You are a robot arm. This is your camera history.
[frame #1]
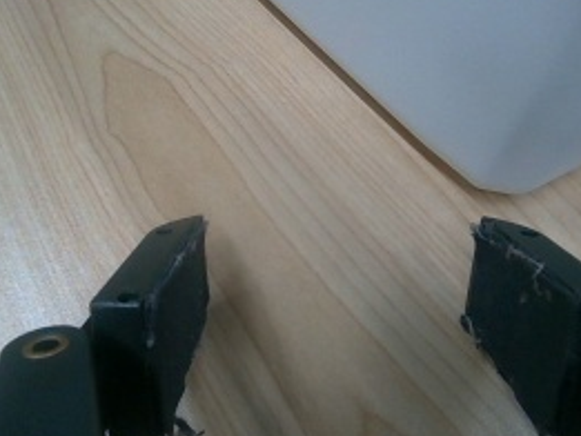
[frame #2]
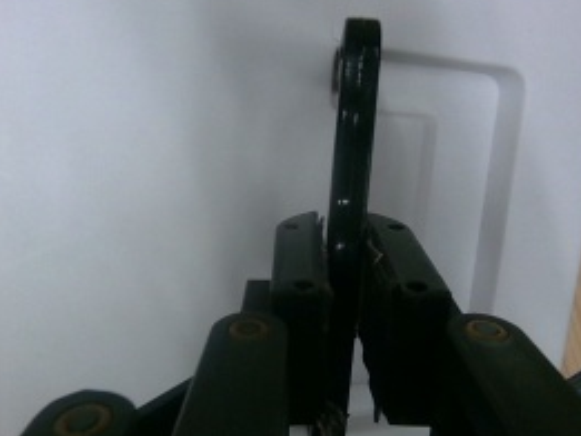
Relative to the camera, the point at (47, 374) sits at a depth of 5.7 inches.
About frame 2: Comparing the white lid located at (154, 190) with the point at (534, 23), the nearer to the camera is the white lid located at (154, 190).
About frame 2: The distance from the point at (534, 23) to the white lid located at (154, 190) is 5.6 inches.
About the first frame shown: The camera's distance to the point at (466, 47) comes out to 3.9 inches.
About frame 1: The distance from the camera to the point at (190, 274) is 3.2 inches.
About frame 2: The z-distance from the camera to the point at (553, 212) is 7.4 inches.
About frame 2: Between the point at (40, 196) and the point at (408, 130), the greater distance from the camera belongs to the point at (408, 130).
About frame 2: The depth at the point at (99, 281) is 5.7 inches.
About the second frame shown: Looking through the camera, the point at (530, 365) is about 2.5 inches away.
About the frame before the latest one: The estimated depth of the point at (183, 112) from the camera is 5.4 inches.
